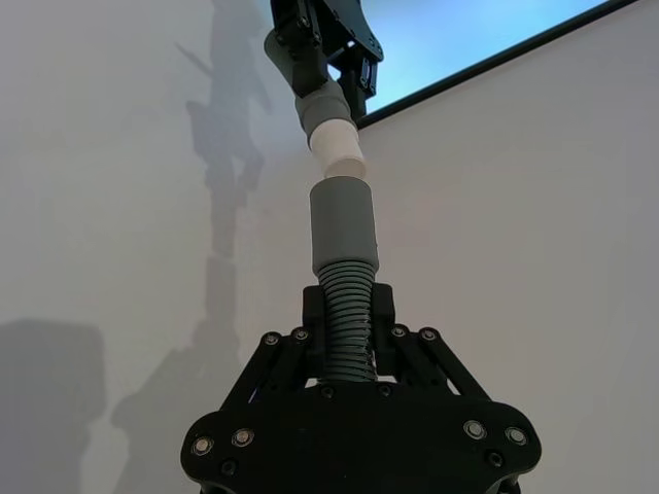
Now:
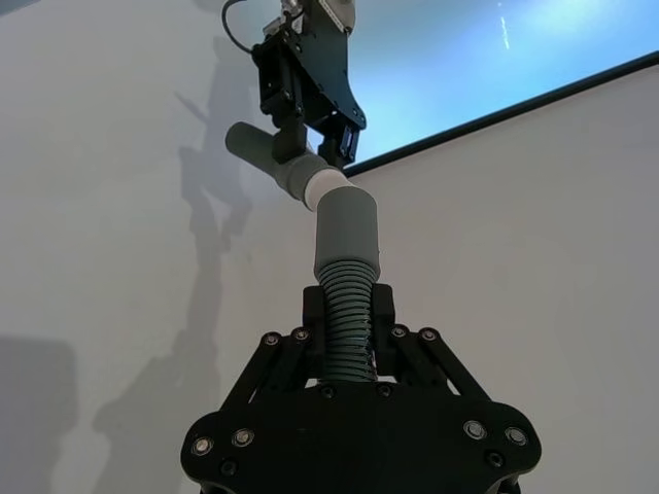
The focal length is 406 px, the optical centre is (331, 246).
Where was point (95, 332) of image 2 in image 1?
[125, 292]
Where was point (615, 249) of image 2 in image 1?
[640, 183]
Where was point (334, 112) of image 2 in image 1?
[350, 43]
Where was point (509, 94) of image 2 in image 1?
[520, 30]
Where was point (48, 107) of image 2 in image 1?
[49, 62]
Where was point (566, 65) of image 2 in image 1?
out of view
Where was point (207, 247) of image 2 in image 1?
[225, 204]
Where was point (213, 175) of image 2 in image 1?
[223, 130]
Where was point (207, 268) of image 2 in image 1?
[227, 224]
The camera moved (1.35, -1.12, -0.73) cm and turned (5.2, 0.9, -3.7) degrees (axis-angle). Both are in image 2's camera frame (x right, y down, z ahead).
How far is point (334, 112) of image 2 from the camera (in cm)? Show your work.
In image 1: (350, 43)
Lens distortion: small
Corrected for the turn = (350, 43) rotated by (-5.2, -0.9, 3.7) degrees = (354, 89)
Parallax in y = 89 - 112 = -23 px
Pixels from centre = 89 - 246 = -157 px
Depth = (focal length * move down - pixels from centre * move ahead) / parallax = (406 * (-1.12) - (-157) * (-0.73)) / (-23) = (-454.72 - 114.61) / (-23) = -569.33 / (-23) = 24.8 cm
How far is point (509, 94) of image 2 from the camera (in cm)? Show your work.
In image 1: (520, 30)
Lens distortion: small
Corrected for the turn = (520, 30) rotated by (-5.2, -0.9, 3.7) degrees = (516, 88)
Parallax in x = 516 - 509 = 7 px, too small to triangulate
Depth by eye: about 85.1 cm
